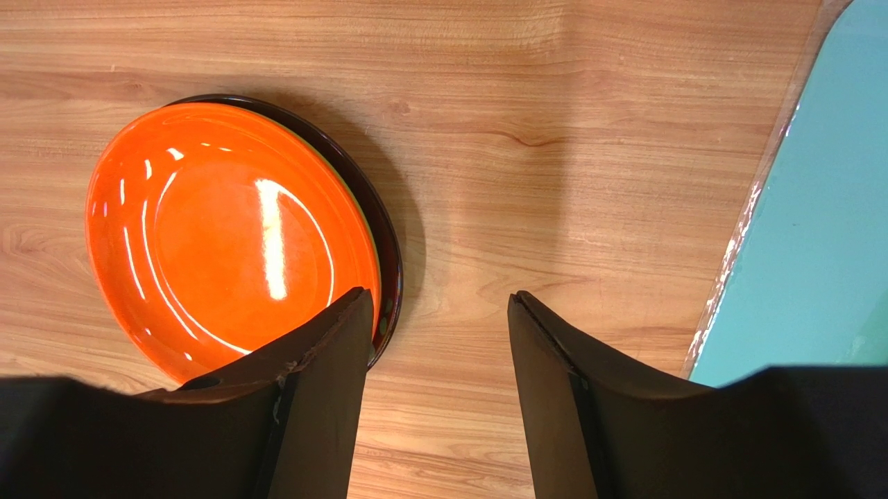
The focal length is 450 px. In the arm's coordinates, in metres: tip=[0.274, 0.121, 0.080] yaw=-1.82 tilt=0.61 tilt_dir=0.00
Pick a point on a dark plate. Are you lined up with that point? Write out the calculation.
Dark plate: at (388, 265)
Where the gripper would land, going straight down: (462, 243)
Offset right in the picture ≈ -0.030 m
Offset up in the picture ≈ -0.004 m
Picture right, in the arm's axes = (cos(yaw), sin(yaw)) = (cos(-1.82), sin(-1.82)) = (-0.247, -0.969)
Picture up, in the arm's axes = (-sin(yaw), cos(yaw)) = (0.969, -0.247)
Move = offset right × picture right + offset up × picture up = -0.030 × (-0.247, -0.969) + (-0.004) × (0.969, -0.247) = (0.004, 0.030) m
Target = tip + move = (0.274, 0.121) + (0.004, 0.030) = (0.278, 0.151) m
Length of the move = √(0.004² + 0.030²) = 0.030 m
Lined up (within 0.02 m)? 0.030 ≥ 0.02, so no
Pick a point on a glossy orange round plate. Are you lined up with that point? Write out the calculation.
Glossy orange round plate: at (219, 233)
Where the gripper would land, going straight down: (462, 243)
Offset right in the picture ≈ -0.121 m
Offset up in the picture ≈ 0.003 m
Picture right, in the arm's axes = (cos(yaw), sin(yaw)) = (cos(-1.82), sin(-1.82)) = (-0.247, -0.969)
Picture up, in the arm's axes = (-sin(yaw), cos(yaw)) = (0.969, -0.247)
Move = offset right × picture right + offset up × picture up = -0.121 × (-0.247, -0.969) + 0.003 × (0.969, -0.247) = (0.033, 0.117) m
Target = tip + move = (0.274, 0.121) + (0.033, 0.117) = (0.307, 0.238) m
Length of the move = √(0.033² + 0.117²) = 0.122 m
Lined up (within 0.02 m)? 0.122 ≥ 0.02, so no
